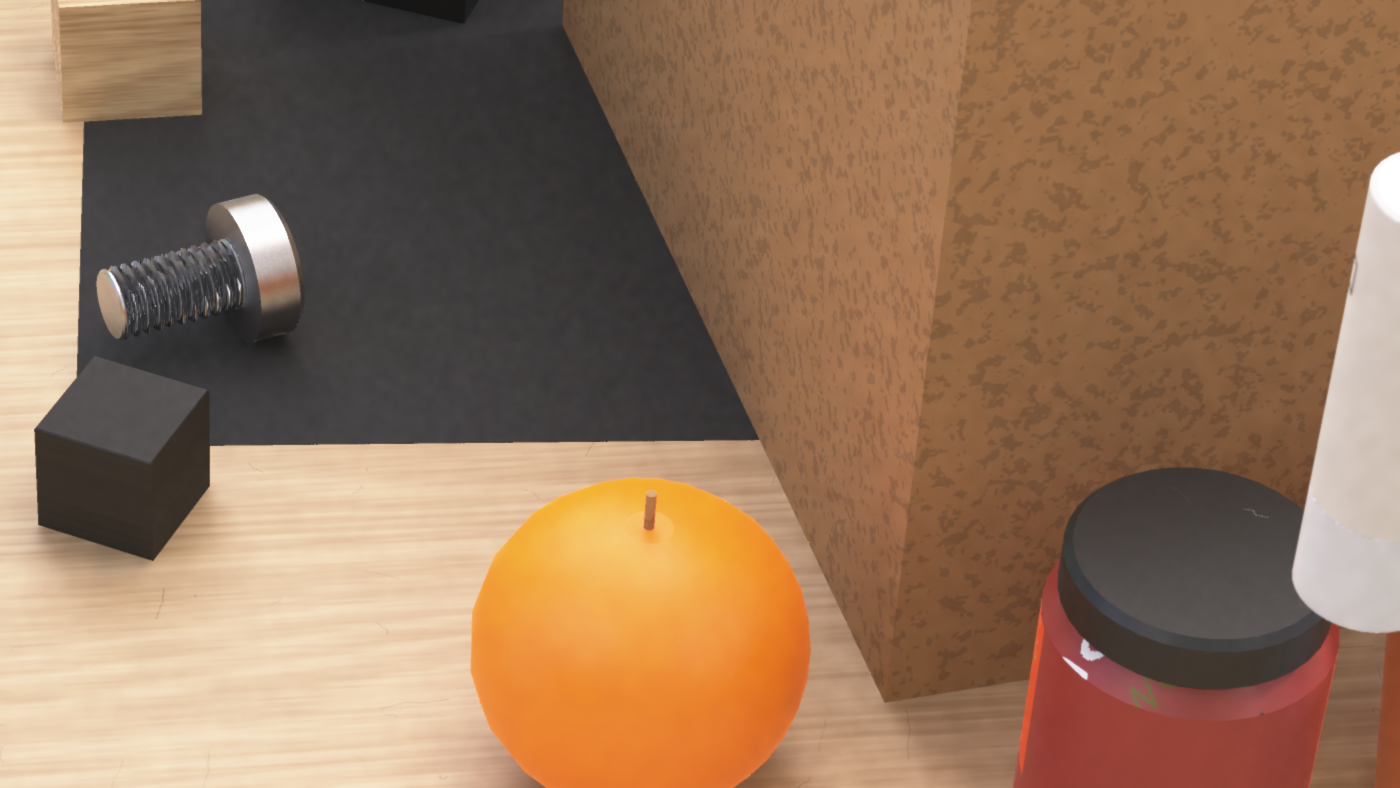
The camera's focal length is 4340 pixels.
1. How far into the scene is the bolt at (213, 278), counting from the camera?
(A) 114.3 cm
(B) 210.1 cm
(A)
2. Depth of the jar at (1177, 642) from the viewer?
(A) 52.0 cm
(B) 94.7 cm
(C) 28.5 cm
(B)
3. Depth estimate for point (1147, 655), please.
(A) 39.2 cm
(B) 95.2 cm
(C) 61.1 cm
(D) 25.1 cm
(B)
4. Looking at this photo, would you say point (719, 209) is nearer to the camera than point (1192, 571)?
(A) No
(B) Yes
(A)
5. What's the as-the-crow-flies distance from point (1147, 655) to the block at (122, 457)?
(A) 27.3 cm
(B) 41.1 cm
(A)
